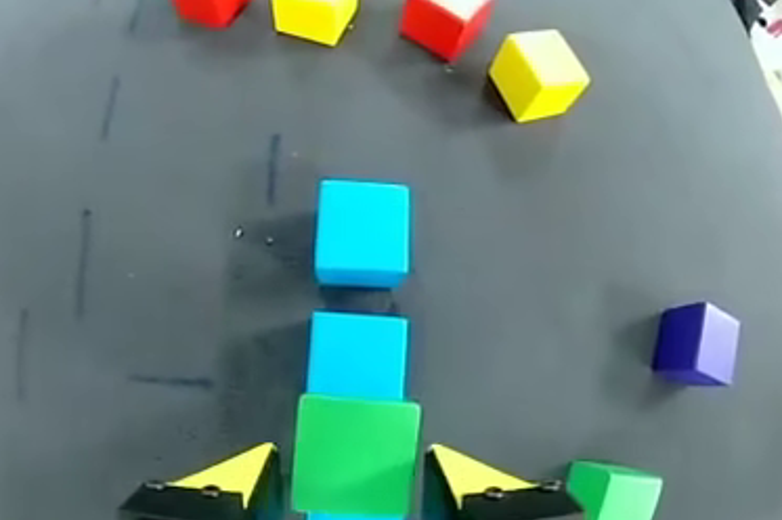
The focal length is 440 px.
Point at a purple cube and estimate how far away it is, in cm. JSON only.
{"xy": [697, 336], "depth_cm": 14.4}
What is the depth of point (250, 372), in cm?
16.2
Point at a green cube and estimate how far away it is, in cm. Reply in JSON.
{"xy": [357, 443], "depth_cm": 10.2}
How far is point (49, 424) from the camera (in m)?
0.153
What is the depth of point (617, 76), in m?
0.196
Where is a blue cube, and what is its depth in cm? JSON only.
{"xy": [361, 252], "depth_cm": 14.0}
